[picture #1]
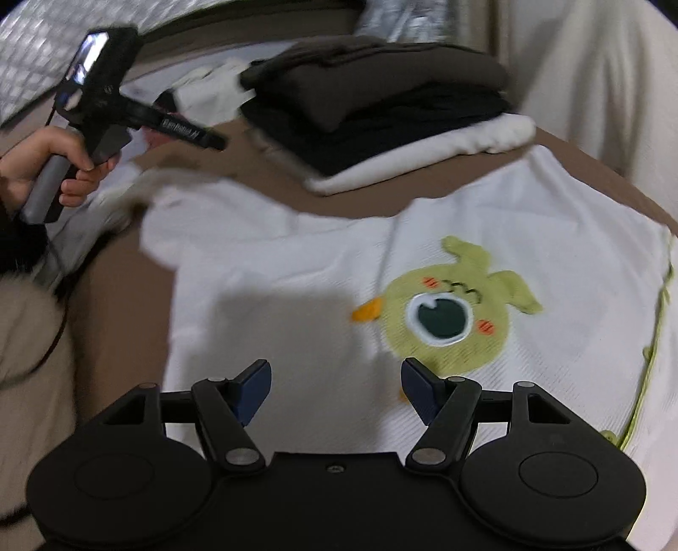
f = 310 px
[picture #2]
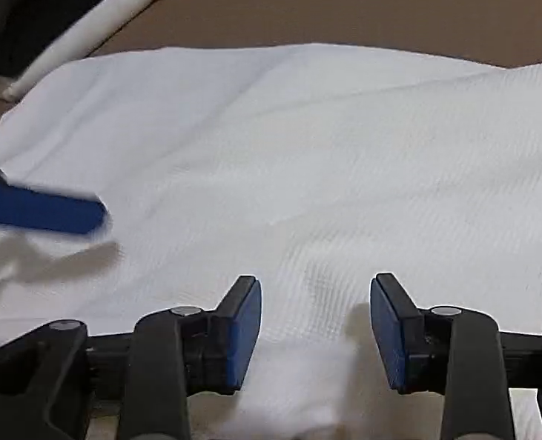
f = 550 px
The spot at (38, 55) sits 55 cm from the camera.
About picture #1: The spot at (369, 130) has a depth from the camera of 30 cm.
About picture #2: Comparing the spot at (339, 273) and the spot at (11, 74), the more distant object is the spot at (11, 74).
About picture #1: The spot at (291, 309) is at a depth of 24 cm.
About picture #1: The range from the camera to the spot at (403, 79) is 26 cm.
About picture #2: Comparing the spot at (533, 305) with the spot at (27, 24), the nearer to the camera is the spot at (533, 305).
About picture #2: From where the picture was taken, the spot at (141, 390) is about 7 cm away.
